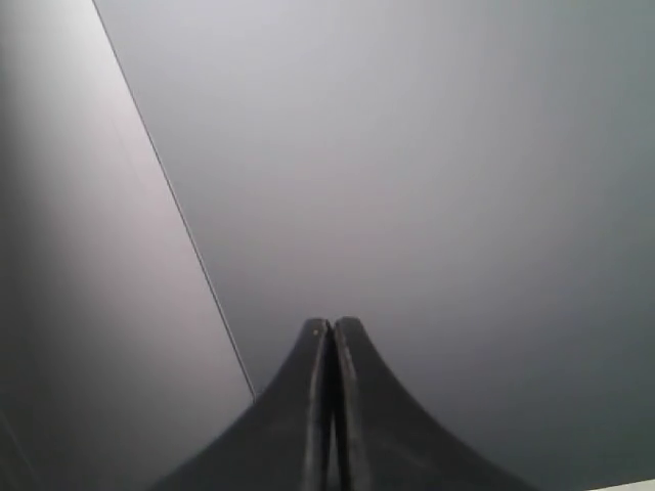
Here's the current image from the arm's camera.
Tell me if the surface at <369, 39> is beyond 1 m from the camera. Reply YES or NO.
NO
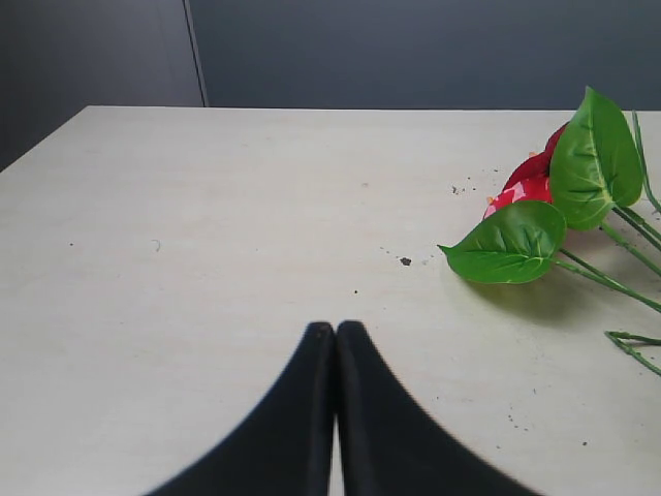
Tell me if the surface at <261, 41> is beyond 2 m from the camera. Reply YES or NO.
NO
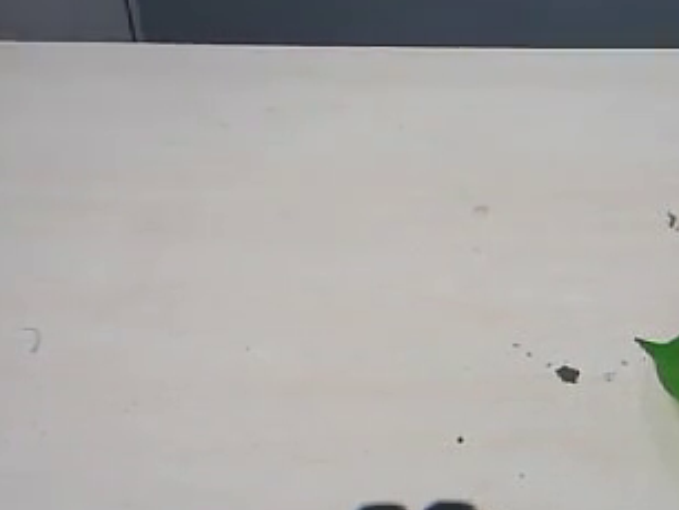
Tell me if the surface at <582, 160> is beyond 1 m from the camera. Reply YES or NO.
NO
